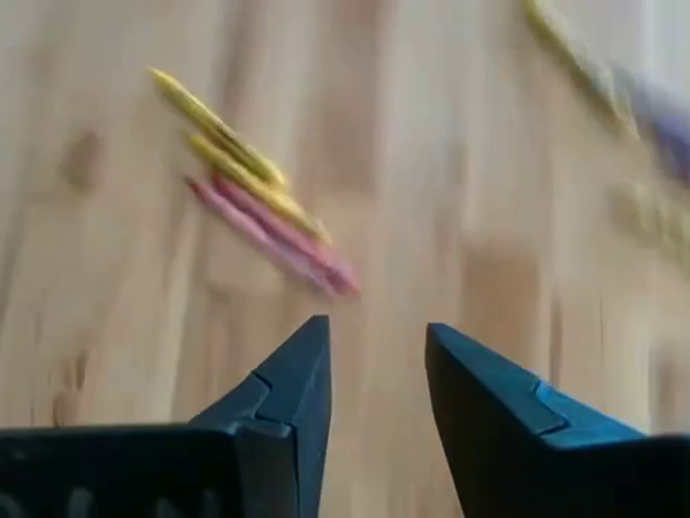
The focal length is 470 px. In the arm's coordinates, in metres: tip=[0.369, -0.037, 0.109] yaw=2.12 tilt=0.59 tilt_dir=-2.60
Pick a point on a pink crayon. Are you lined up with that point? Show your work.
Pink crayon: pixel (285, 232)
Spot straight below the gripper: (368, 354)
Gap right in the picture ~ -0.041 m
Gap up in the picture ~ 0.060 m
Picture right, in the arm's axes = (cos(yaw), sin(yaw)) = (cos(2.12), sin(2.12)) = (-0.522, 0.853)
Picture up, in the arm's axes = (-sin(yaw), cos(yaw)) = (-0.853, -0.522)
Move = gap right * picture right + gap up * picture up = -0.041 * (-0.522, 0.853) + 0.060 * (-0.853, -0.522) = (-0.030, -0.066) m
Target = tip + move = (0.369, -0.037) + (-0.030, -0.066) = (0.339, -0.103) m
Length of the move = sqrt((-0.030)**2 + (-0.066)**2) = 0.072 m
Lined up (within 0.02 m)? 0.072 >= 0.02, so no
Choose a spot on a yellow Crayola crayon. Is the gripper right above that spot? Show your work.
Yellow Crayola crayon: pixel (275, 199)
Spot straight below the gripper: (368, 354)
Gap right in the picture ~ -0.046 m
Gap up in the picture ~ 0.076 m
Picture right, in the arm's axes = (cos(yaw), sin(yaw)) = (cos(2.12), sin(2.12)) = (-0.522, 0.853)
Picture up, in the arm's axes = (-sin(yaw), cos(yaw)) = (-0.853, -0.522)
Move = gap right * picture right + gap up * picture up = -0.046 * (-0.522, 0.853) + 0.076 * (-0.853, -0.522) = (-0.041, -0.079) m
Target = tip + move = (0.369, -0.037) + (-0.041, -0.079) = (0.328, -0.116) m
Length of the move = sqrt((-0.041)**2 + (-0.079)**2) = 0.089 m
Lined up (within 0.02 m)? 0.089 >= 0.02, so no
